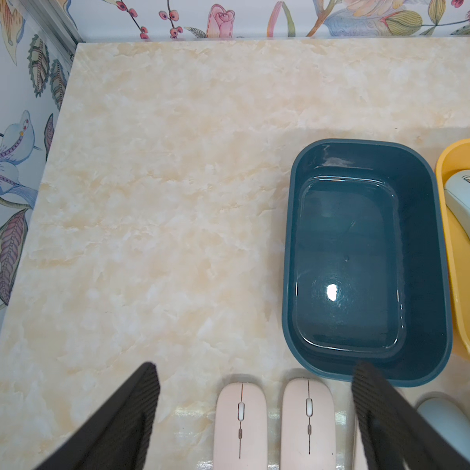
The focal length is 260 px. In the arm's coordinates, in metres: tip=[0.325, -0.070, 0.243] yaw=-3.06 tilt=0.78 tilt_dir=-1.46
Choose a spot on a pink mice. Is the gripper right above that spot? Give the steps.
Pink mice: at (240, 423)
Going straight down, the gripper lands at: (263, 337)
Gap right in the picture ≈ -0.024 m
Gap up in the picture ≈ -0.076 m
Picture right, in the arm's axes = (cos(yaw), sin(yaw)) = (cos(-3.06), sin(-3.06)) = (-0.997, -0.082)
Picture up, in the arm's axes = (-sin(yaw), cos(yaw)) = (0.082, -0.997)
Move = gap right × picture right + gap up × picture up = -0.024 × (-0.997, -0.082) + (-0.076) × (0.082, -0.997) = (0.018, 0.078) m
Goal = tip + move = (0.325, -0.070) + (0.018, 0.078) = (0.343, 0.008) m
Distance to move = √(0.018² + 0.078²) = 0.080 m
Lined up (within 0.02 m)? 0.080 ≥ 0.02, so no
